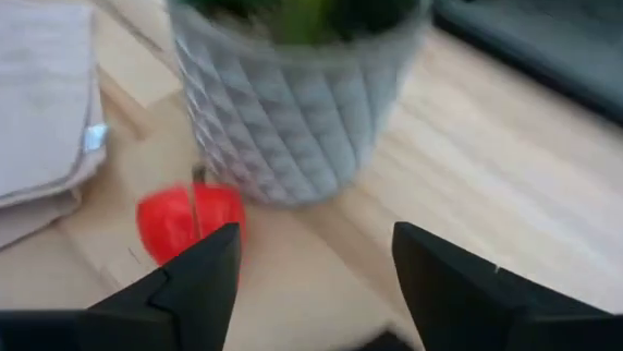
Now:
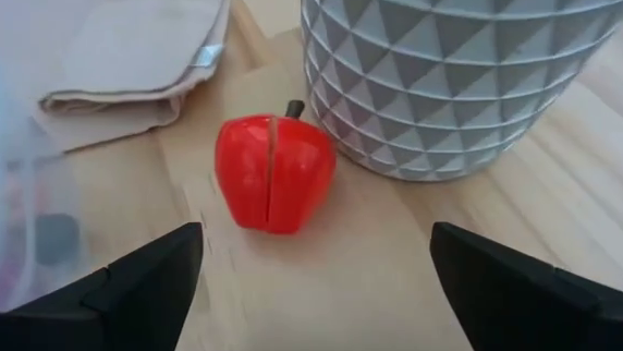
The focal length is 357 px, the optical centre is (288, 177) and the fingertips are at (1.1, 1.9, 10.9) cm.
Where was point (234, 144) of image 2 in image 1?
[157, 218]
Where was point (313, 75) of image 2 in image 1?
[209, 142]
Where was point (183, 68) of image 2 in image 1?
[74, 154]
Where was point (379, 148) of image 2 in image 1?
[276, 189]
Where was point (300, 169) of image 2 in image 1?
[217, 222]
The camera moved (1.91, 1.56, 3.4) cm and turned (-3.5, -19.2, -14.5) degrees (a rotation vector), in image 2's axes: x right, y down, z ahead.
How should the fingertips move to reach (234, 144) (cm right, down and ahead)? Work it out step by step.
Match in image 1: (157, 218)
Lens distortion: small
With the camera's turn undone = (157, 218) rotated by (3.5, 19.2, 14.5) degrees = (278, 177)
Parallax in x = 278 - 234 = 44 px
Pixels from centre = 278 - 288 = -10 px
Depth = (focal length * move right - pixels from centre * move ahead) / parallax = (357 * 1.91 - (-10) * 3.4) / 44 = (681.87 - (-34)) / 44 = 715.87 / 44 = 16.3 cm
Right of the camera = (x - centre x) * depth / focal length = (234 - 288) * 16.3 / 357 = -2.5 cm
Down from the camera = (y - centre y) * depth / focal length = (144 - 177) * 16.3 / 357 = -1.5 cm
From the fingertips = (right, down, depth) - fingertips = (-2.5, -1.5, 16.3) - (1.1, 1.9, 10.9) = (-3.6, -3.4, 5.4) cm
Between the fingers? no
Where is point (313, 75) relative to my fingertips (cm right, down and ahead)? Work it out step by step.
Match in image 1: (209, 142)
Lens distortion: small
With the camera's turn undone = (209, 142) rotated by (3.5, 19.2, 14.5) degrees = (343, 117)
Parallax in y = 117 - 75 = 42 px
Pixels from centre = 117 - 177 = -60 px
Depth = (focal length * move down - pixels from centre * move ahead) / parallax = (357 * 1.56 - (-60) * 3.4) / 42 = (556.92 - (-204)) / 42 = 760.92 / 42 = 18.1 cm
Right of the camera = (x - centre x) * depth / focal length = (313 - 288) * 18.1 / 357 = 1.3 cm
Down from the camera = (y - centre y) * depth / focal length = (75 - 177) * 18.1 / 357 = -5.2 cm
From the fingertips = (right, down, depth) - fingertips = (1.3, -5.2, 18.1) - (1.1, 1.9, 10.9) = (0.2, -7.1, 7.2) cm
Between the fingers? no
